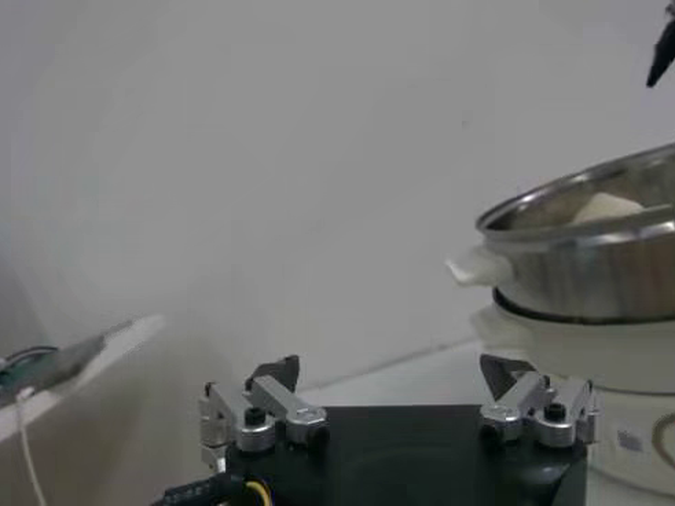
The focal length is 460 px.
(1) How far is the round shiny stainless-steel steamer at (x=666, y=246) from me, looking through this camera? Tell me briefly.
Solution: 258 mm from the camera.
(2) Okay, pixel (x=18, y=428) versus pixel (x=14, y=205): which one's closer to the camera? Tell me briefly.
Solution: Pixel (x=18, y=428) is closer to the camera.
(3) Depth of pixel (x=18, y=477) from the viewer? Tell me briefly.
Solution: It's roughly 875 mm from the lens.
